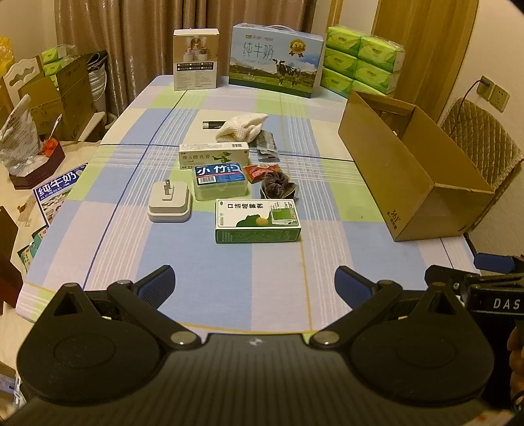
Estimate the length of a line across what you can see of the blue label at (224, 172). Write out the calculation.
Physical size ~ 7.5 cm
Edge pixels: (196, 176), (242, 171)
Apparent size = sqrt((242 - 196)**2 + (176 - 171)**2) = 46 px
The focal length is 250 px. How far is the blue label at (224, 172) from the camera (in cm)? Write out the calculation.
Depth = focal length * physical size / apparent size = 250 * 7.5 / 46 = 40.8 cm
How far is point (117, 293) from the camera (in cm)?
8.1
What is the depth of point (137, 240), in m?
0.322
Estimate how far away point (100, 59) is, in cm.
111.3
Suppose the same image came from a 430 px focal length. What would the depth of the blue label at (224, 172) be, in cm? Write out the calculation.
Depth = focal length * physical size / apparent size = 430 * 7.5 / 46 = 70.1 cm
